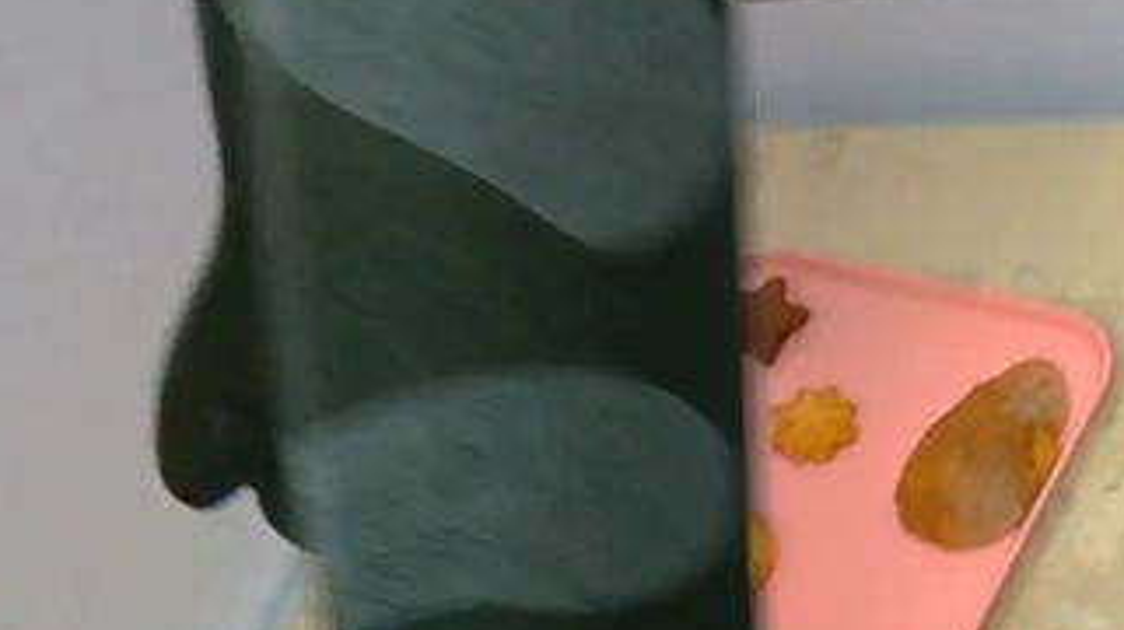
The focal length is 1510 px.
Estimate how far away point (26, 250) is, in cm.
67.1
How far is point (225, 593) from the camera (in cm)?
78.5
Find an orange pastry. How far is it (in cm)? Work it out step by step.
Position in the image: (982, 460)
Opposite edges: (936, 423), (1046, 486)
Apparent size = √((1046 − 936)² + (486 − 423)²) = 127 px
True size ≈ 5.5 cm
Distance = focal length × true size / apparent size = 1510 × 5.5 / 127 = 65.4 cm
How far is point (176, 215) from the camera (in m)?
0.74
